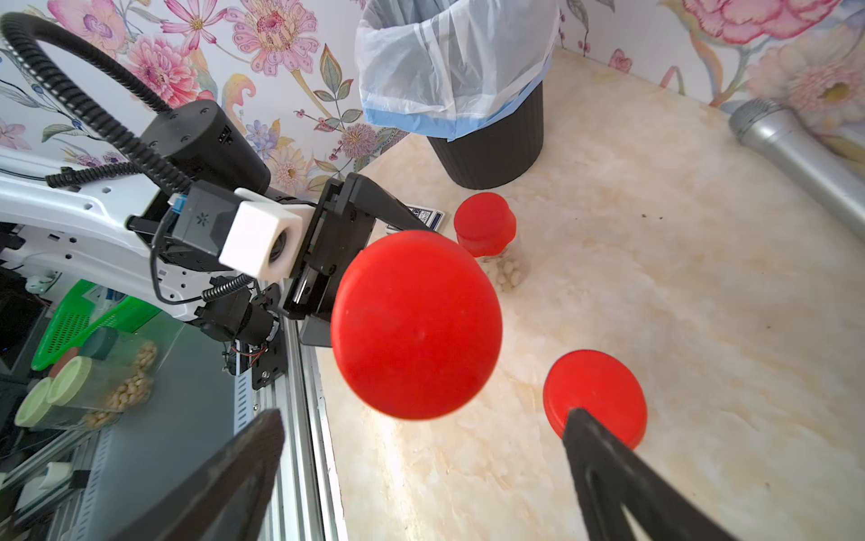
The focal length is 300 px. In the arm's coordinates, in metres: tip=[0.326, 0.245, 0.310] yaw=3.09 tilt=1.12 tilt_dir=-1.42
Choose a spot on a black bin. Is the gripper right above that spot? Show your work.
Black bin: pixel (492, 140)
Spot straight below the gripper: (533, 473)
Error right in the picture ≈ 0.029 m (measured parallel to the ground, though from here the point appears left of the landing spot)
Error up in the picture ≈ 0.374 m
Picture right, in the arm's axes = (cos(yaw), sin(yaw)) = (cos(3.09), sin(3.09)) = (-0.999, 0.052)
Picture up, in the arm's axes = (-sin(yaw), cos(yaw)) = (-0.052, -0.999)
Move = error right × picture right + error up × picture up = 0.029 × (-0.999, 0.052) + 0.374 × (-0.052, -0.999) = (-0.048, -0.372) m
Target = tip + move = (0.326, 0.245) + (-0.048, -0.372) = (0.278, -0.127) m
Distance to move = √((-0.048)² + (-0.372)²) = 0.375 m
Lined up (within 0.02 m)? 0.375 ≥ 0.02, so no
